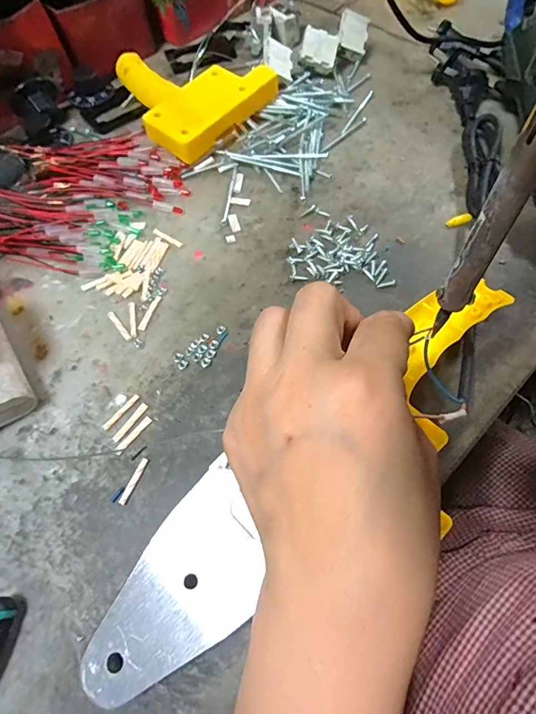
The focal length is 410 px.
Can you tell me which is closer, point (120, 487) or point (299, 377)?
point (299, 377)

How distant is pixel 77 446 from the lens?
27.0cm

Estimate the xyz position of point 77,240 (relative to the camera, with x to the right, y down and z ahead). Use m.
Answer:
(-0.156, -0.096, 0.336)

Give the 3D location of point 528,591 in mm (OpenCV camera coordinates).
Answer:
(192, 173, 302)

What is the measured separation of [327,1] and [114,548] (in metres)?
0.66

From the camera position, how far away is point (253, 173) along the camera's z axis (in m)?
0.38

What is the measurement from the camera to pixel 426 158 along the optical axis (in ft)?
1.25

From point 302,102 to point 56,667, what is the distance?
482 mm

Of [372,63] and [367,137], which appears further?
[372,63]

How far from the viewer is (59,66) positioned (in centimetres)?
41.9

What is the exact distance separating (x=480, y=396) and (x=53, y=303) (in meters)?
0.32

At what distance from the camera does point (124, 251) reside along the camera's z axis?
342 millimetres

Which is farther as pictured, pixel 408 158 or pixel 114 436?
pixel 408 158

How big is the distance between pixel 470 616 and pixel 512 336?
0.730 feet

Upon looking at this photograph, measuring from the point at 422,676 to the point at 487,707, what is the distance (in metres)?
0.05

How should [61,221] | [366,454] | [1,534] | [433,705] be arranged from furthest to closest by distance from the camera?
1. [61,221]
2. [433,705]
3. [1,534]
4. [366,454]

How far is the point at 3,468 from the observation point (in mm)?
266

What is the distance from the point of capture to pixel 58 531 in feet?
0.81

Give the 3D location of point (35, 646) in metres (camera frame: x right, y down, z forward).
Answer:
(-0.124, 0.155, 0.220)

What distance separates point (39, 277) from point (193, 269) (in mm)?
126

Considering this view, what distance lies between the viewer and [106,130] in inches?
16.48

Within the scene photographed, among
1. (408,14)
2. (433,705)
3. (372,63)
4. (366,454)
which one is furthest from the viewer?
(408,14)

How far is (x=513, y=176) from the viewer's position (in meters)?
0.13
